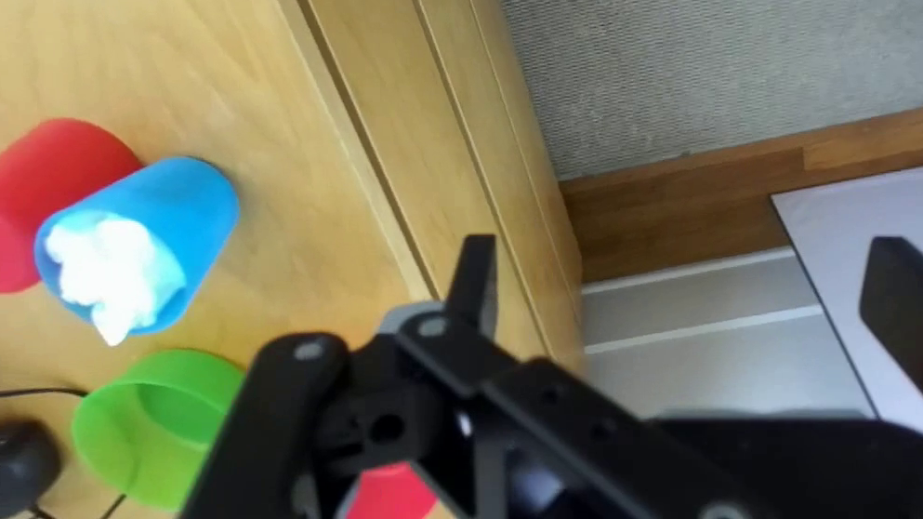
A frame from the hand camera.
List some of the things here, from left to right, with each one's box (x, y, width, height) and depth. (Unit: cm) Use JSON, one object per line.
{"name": "blue plastic cup", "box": [33, 157, 206, 178], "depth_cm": 36.2}
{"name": "crumpled white tissue", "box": [44, 212, 141, 134], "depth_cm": 33.7}
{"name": "green plastic cup", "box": [72, 350, 172, 161], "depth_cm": 50.2}

